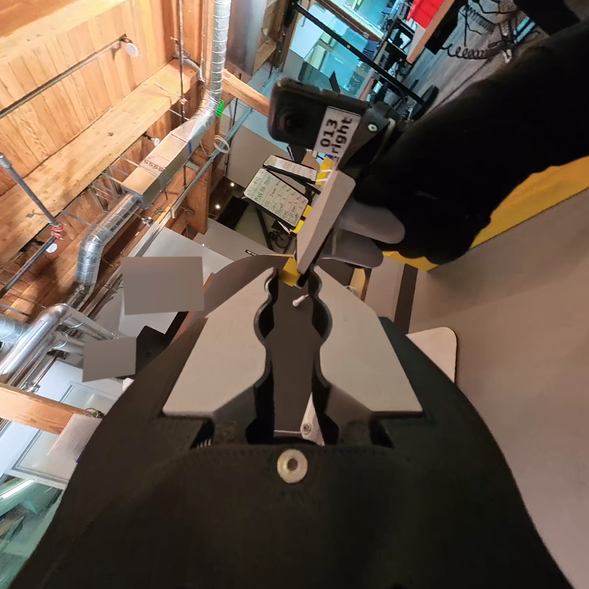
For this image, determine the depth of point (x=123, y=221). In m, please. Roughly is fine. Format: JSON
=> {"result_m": 3.04}
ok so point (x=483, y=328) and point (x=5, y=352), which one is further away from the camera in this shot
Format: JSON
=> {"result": "point (x=5, y=352)"}
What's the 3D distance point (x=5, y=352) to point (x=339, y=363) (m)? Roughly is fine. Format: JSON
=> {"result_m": 3.46}
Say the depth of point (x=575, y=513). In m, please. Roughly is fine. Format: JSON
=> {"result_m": 0.20}
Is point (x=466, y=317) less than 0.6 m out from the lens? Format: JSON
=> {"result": true}
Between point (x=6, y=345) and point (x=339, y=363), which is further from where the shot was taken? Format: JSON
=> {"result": "point (x=6, y=345)"}
